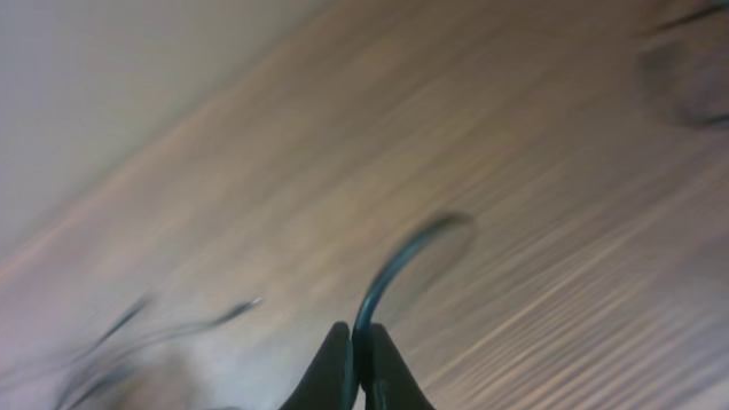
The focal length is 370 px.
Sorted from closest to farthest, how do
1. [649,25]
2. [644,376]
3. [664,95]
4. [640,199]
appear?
[644,376]
[640,199]
[664,95]
[649,25]

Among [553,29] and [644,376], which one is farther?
[553,29]

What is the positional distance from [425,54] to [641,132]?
0.252 metres

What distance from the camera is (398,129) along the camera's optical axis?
1.429 feet

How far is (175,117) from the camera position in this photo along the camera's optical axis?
576mm

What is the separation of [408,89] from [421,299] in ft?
0.836

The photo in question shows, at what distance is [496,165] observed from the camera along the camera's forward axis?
37.7cm

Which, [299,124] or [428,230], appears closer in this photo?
[428,230]

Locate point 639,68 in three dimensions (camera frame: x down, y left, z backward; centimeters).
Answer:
(-13.7, -27.4, -37.0)

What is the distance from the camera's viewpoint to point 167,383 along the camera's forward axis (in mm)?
394

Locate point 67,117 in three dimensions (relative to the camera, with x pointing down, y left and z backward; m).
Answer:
(-0.119, 0.405, -0.496)

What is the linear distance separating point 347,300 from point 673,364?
25.9 centimetres

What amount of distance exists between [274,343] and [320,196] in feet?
0.542

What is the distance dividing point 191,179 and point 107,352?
23.7cm

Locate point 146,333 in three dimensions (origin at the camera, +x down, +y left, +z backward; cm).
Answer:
(15.2, 25.7, -43.1)

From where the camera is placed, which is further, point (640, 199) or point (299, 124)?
point (299, 124)

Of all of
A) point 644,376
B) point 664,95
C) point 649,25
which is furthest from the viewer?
point 649,25

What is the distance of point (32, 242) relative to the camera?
0.577 meters

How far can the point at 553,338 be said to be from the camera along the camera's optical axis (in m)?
0.298

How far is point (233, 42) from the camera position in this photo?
548mm

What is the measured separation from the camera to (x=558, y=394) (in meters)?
0.282

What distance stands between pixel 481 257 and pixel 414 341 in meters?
0.098

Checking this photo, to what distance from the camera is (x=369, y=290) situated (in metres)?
0.363
